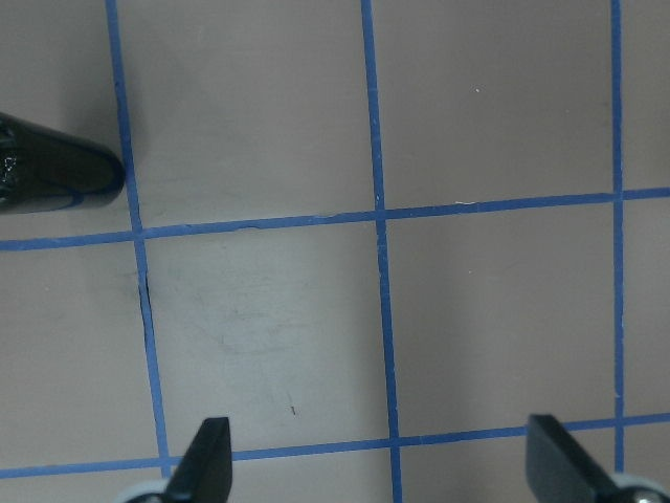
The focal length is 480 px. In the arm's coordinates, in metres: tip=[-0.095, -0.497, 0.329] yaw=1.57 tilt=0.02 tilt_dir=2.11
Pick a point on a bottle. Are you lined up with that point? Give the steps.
Bottle: at (52, 170)
Going straight down, the gripper lands at: (345, 279)
Error right in the picture: about -0.219 m
Error up in the picture: about 0.101 m
Picture right, in the arm's axes = (cos(yaw), sin(yaw)) = (cos(1.57), sin(1.57)) = (0.001, 1.000)
Picture up, in the arm's axes = (-sin(yaw), cos(yaw)) = (-1.000, 0.001)
Move = error right * picture right + error up * picture up = -0.219 * (0.001, 1.000) + 0.101 * (-1.000, 0.001) = (-0.101, -0.219) m
Target = tip + move = (-0.095, -0.497) + (-0.101, -0.219) = (-0.196, -0.716) m
Length of the move = sqrt((-0.101)^2 + (-0.219)^2) = 0.241 m
Lined up (within 0.02 m)? 0.241 >= 0.02, so no
